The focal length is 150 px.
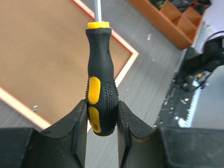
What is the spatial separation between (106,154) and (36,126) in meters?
0.182

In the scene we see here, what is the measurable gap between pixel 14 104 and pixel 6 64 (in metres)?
0.095

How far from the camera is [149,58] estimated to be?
52.7cm

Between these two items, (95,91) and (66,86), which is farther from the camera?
(66,86)

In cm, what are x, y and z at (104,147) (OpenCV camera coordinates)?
(-2.0, 16.0, 37.8)

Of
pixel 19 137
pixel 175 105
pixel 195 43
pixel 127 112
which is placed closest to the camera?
pixel 19 137

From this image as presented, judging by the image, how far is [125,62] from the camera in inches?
18.27

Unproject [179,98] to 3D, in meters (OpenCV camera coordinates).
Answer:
(0.232, 0.050, 0.533)

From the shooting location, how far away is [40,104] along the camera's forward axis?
1.085 ft

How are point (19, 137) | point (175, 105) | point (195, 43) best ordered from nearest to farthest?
point (19, 137) → point (175, 105) → point (195, 43)

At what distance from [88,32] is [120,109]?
2.48 inches

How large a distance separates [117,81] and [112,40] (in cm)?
13.0

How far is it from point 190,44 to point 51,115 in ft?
1.763

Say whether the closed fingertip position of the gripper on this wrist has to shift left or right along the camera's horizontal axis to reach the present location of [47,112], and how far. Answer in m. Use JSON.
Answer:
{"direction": "left", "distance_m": 0.135}

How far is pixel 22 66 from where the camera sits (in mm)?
335

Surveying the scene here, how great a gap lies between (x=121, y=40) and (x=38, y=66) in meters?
0.254

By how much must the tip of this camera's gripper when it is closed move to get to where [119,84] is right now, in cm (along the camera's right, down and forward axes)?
(3.2, -1.6, 29.8)

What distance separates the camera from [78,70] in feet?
1.281

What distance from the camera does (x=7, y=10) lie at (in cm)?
35.2

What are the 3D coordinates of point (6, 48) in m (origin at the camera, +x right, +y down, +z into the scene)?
(-0.240, -0.082, 0.329)

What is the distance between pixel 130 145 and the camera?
0.063 metres

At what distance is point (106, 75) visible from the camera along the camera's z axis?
0.122 metres

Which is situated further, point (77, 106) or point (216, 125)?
point (216, 125)

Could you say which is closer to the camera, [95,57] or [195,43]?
[95,57]

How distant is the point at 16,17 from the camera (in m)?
0.357

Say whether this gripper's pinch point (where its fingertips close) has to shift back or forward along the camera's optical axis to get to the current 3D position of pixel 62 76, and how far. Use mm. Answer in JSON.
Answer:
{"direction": "forward", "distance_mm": 219}

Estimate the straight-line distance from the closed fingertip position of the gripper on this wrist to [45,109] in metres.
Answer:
0.234
